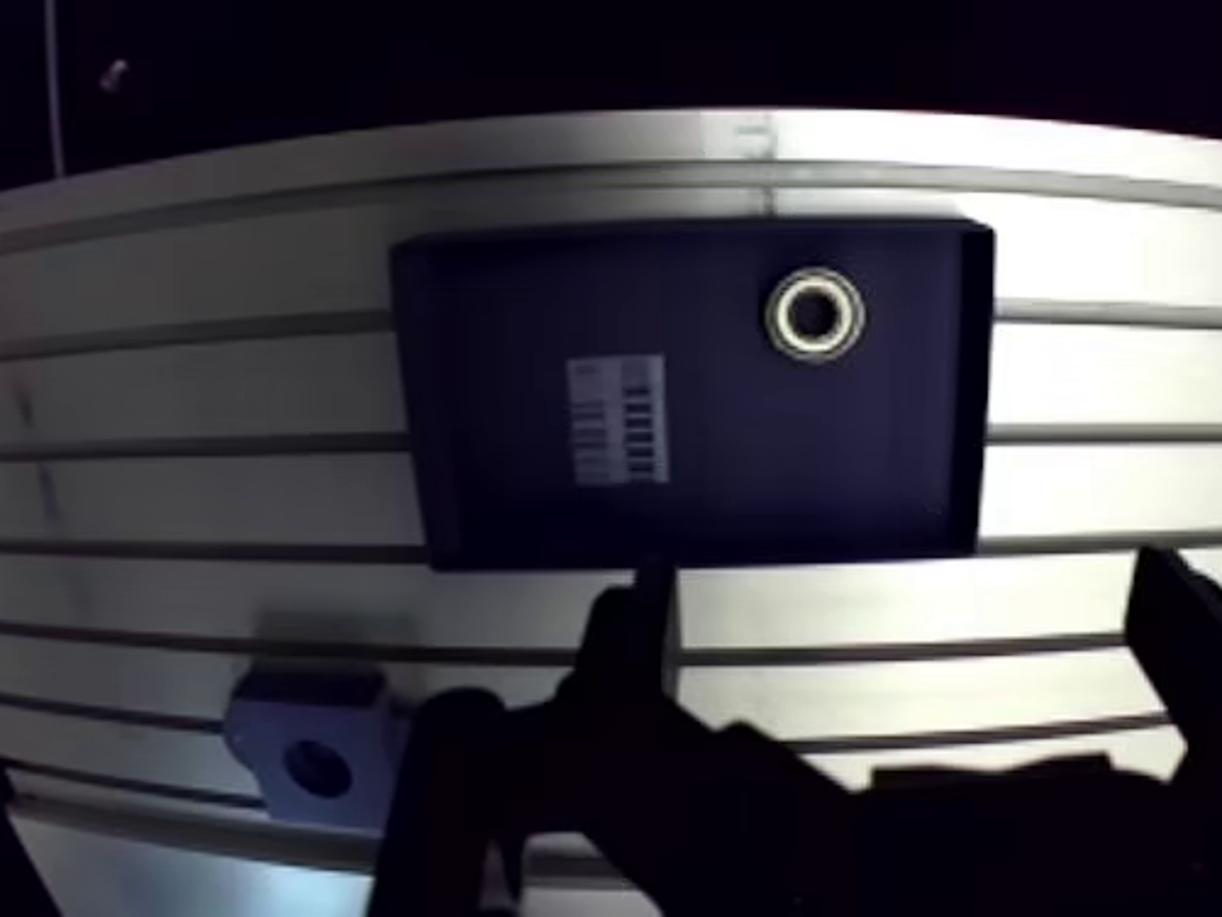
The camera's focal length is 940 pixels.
Prompt: Let me check the distance from the object at pixel (611, 420) to the bearing at pixel (815, 308).
Response: About 3.4 in

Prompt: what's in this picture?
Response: A dark tray with a barcode label and a shiny metal ring inside sits on a pale grooved surface, with a grey block with a round hole nearby and a black gripper in the foreground.

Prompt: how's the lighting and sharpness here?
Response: Uneven and dim in places, slightly blurry

Prompt: Can you tell whether the object at pixel (611, 420) is broader than 3 in?
Response: No

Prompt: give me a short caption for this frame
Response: A gripper hovers near a dark tray holding a metal ring on a slatted surface.

